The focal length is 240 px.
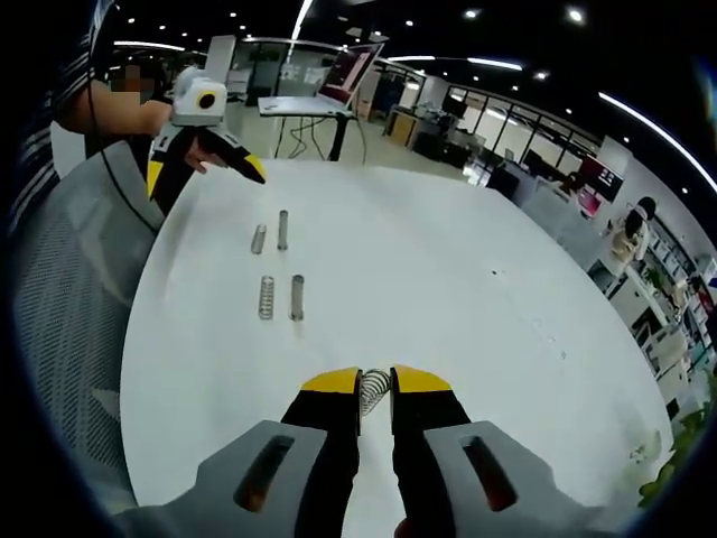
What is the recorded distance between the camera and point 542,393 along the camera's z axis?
229mm

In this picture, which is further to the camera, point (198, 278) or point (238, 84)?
point (238, 84)

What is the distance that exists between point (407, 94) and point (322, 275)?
632.6cm

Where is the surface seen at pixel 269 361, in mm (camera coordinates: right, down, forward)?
(-95, 92, 199)

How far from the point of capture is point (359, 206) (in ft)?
1.551

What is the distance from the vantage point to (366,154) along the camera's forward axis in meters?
3.656

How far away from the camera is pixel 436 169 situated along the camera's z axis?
411.6cm

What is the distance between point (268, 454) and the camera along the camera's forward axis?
4.5 cm

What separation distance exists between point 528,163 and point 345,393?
5500 millimetres

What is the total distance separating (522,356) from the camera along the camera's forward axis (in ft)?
0.905

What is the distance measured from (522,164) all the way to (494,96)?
2.010 m

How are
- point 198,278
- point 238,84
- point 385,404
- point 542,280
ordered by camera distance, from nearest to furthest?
point 385,404
point 198,278
point 542,280
point 238,84

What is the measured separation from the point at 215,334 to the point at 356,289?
179 mm

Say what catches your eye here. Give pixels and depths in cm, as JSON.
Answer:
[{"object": "spring", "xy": [375, 392], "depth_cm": 11.5}]

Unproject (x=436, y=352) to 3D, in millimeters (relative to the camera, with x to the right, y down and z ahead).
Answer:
(78, 102, 256)

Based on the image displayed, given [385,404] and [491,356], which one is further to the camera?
[491,356]

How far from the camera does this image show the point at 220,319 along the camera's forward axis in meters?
0.212

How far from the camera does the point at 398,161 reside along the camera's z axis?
12.445 feet
